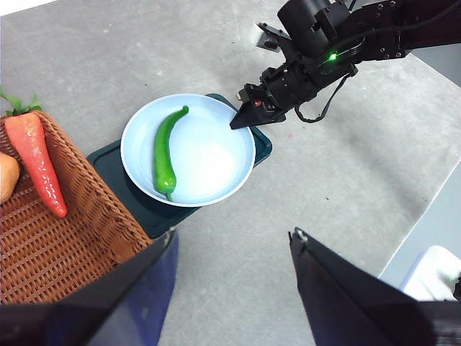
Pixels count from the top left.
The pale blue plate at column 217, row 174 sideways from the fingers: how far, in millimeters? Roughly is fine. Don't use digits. Left: thirty millimetres.
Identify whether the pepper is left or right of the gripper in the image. Left.
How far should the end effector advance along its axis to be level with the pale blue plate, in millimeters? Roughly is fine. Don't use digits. Three hundred seventy-two millimetres.
